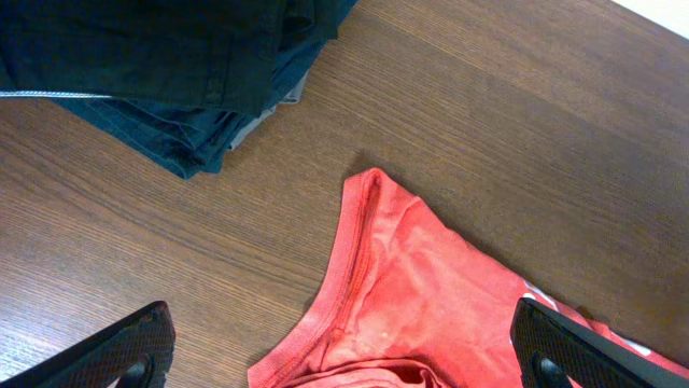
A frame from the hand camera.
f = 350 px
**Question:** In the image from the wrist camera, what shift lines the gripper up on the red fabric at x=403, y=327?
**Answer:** Go 50 mm right and 161 mm down.

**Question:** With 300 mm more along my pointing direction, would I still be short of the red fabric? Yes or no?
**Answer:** No.

